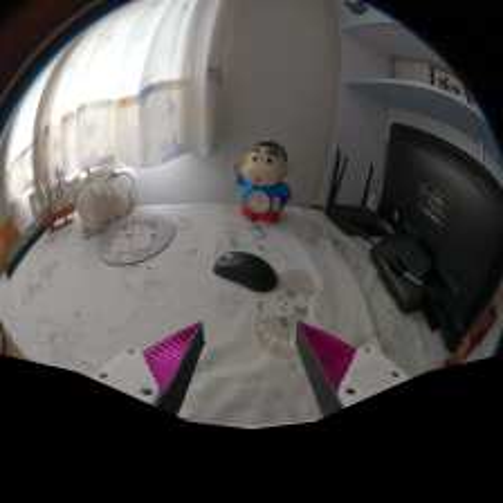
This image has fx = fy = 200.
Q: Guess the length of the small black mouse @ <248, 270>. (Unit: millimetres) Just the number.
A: 120
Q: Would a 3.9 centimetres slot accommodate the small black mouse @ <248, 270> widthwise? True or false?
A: False
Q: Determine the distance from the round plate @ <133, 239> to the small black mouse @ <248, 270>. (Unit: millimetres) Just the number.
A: 311
